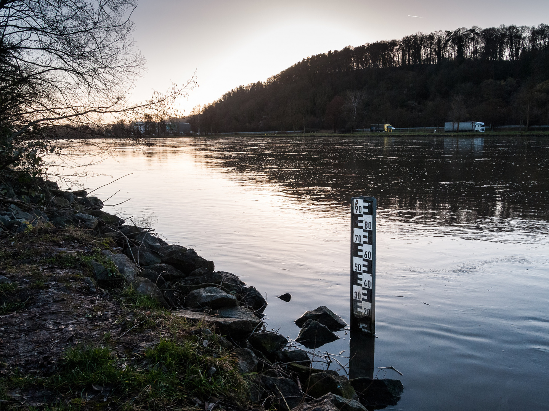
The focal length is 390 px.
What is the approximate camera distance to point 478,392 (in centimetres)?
409

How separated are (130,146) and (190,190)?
32.6ft

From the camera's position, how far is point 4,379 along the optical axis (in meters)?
2.97

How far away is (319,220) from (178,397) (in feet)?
29.0

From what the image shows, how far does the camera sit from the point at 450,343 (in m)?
4.99

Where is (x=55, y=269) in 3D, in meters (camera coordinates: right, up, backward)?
(-2.89, -0.85, -5.20)

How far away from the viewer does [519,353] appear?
4.71m

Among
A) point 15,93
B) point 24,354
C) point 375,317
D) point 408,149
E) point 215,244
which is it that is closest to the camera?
point 24,354

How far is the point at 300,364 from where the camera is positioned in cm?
440

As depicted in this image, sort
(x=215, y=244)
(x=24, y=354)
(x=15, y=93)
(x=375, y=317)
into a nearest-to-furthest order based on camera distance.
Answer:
(x=24, y=354), (x=375, y=317), (x=15, y=93), (x=215, y=244)

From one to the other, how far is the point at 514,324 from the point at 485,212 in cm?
775

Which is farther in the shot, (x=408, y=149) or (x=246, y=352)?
(x=408, y=149)

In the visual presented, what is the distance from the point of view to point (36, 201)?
38.0 ft

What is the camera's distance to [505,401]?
3.94 m

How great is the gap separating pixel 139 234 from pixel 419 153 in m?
32.3

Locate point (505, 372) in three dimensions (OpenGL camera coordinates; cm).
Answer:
(256, -186, -438)

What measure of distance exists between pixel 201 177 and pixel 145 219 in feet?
35.1

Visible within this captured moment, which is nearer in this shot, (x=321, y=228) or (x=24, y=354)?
(x=24, y=354)

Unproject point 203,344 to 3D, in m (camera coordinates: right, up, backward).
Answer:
(-0.69, -1.35, -3.81)

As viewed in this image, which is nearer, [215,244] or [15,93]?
[15,93]

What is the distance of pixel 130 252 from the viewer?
23.8ft

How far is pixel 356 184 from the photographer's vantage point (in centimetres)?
1817

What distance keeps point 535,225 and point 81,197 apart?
14390 mm
